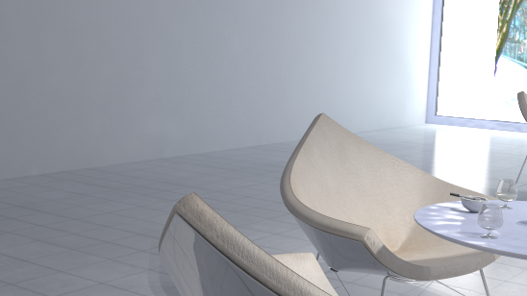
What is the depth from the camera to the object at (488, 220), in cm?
230.2
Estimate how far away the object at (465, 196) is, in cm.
267.2
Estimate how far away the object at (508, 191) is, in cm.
273.7
